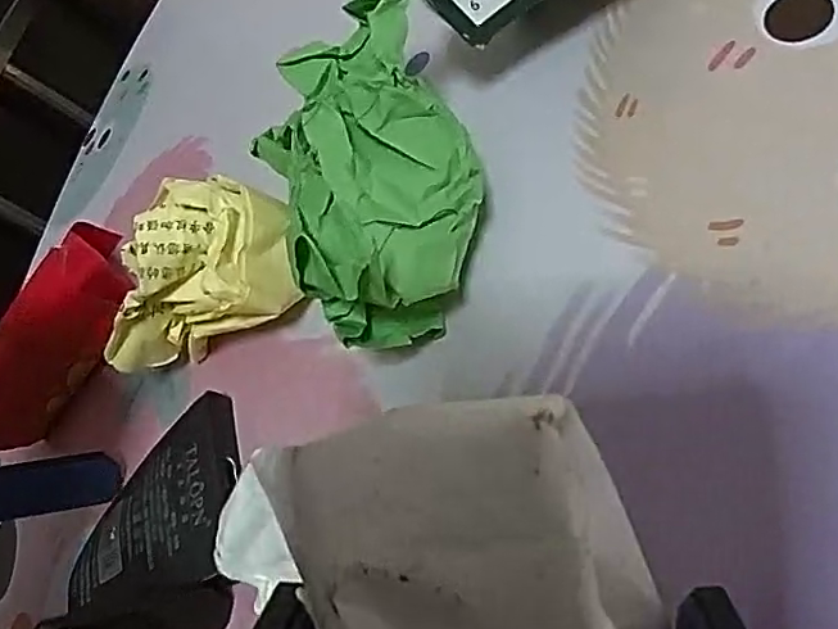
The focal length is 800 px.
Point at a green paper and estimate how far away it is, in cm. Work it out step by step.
Location: (379, 163)
Endpoints: (289, 191), (466, 131)
Size in the image = √((466 - 289)² + (191 - 131)²) = 187 px
Physical size ≈ 4.6 cm
Depth = focal length × physical size / size in the image = 800 × 4.6 / 187 = 19.7 cm
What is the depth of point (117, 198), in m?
0.377
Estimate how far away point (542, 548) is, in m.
0.091
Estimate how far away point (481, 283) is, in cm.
19.5
